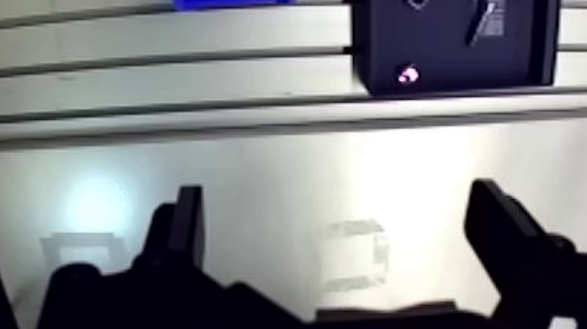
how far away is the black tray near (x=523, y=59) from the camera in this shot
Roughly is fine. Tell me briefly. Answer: Its depth is about 544 millimeters.
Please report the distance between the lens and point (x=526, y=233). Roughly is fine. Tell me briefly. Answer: Approximately 140 millimeters.
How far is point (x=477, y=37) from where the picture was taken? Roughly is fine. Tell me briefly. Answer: Depth: 522 millimeters.
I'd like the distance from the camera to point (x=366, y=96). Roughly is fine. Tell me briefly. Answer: The depth is 555 millimeters.
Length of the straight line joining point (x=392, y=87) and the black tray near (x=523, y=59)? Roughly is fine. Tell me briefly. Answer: Straight line: 155 millimeters.
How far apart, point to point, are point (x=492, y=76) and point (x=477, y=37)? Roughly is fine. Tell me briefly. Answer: It comes to 50 millimeters.
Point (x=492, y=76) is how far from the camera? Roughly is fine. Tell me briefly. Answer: Estimated at 548 millimeters.
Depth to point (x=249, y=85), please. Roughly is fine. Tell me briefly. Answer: It's roughly 529 millimeters from the lens.
